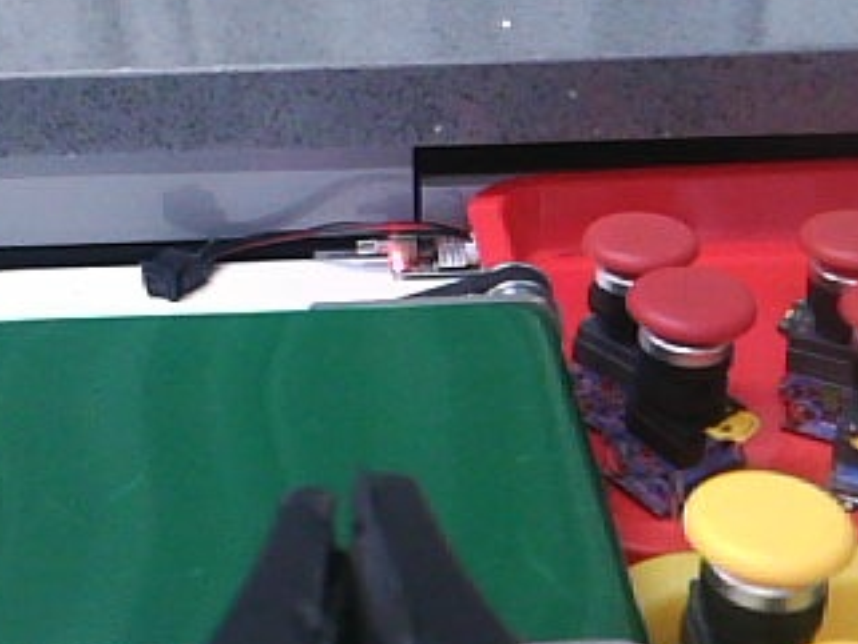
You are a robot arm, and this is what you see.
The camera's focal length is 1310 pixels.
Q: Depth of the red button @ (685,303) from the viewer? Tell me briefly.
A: The camera sees the red button @ (685,303) at a depth of 40.0 centimeters.
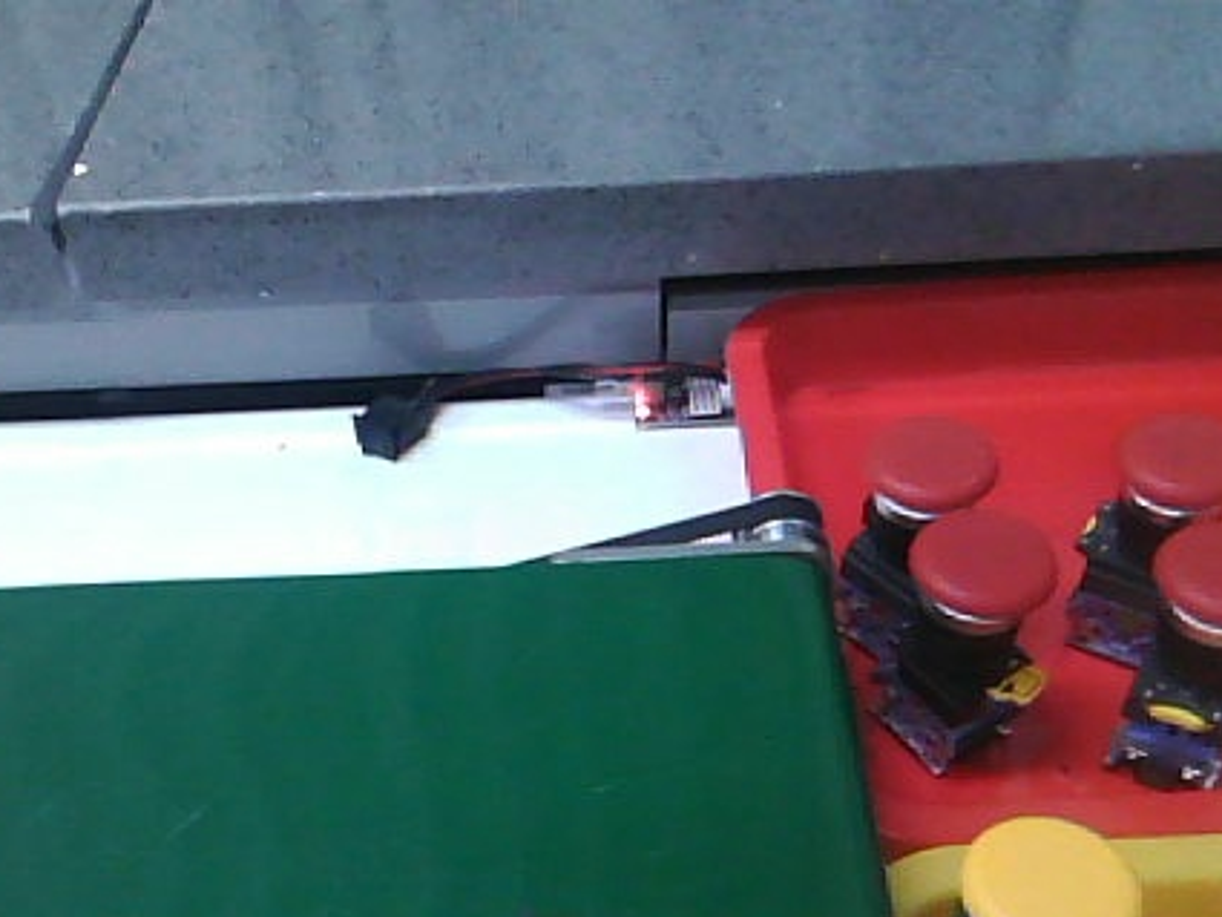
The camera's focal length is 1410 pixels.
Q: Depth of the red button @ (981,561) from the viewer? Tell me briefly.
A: The camera sees the red button @ (981,561) at a depth of 38.0 centimeters.
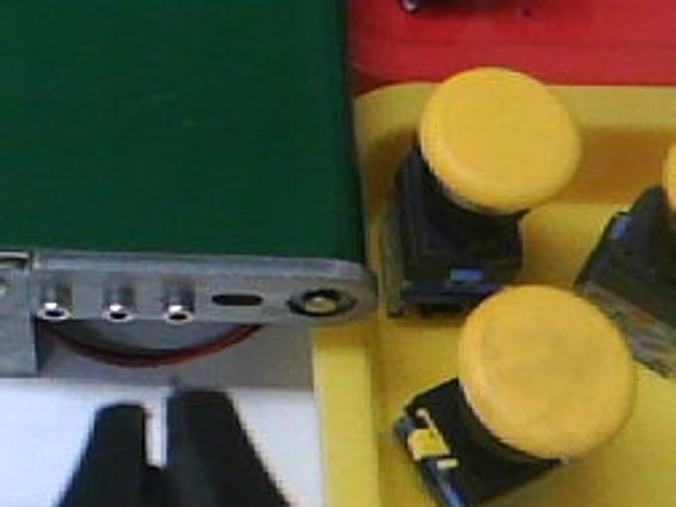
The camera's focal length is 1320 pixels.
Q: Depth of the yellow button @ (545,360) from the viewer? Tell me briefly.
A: The camera sees the yellow button @ (545,360) at a depth of 28.2 centimeters.
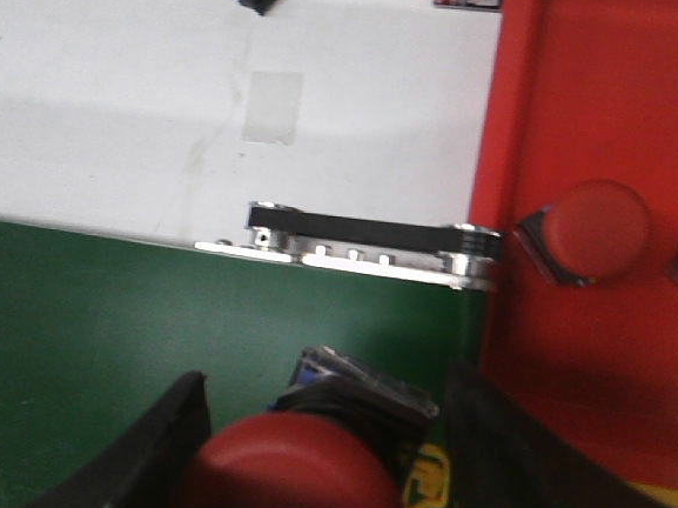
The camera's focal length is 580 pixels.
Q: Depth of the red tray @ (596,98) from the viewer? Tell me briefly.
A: The camera sees the red tray @ (596,98) at a depth of 29.5 centimeters.
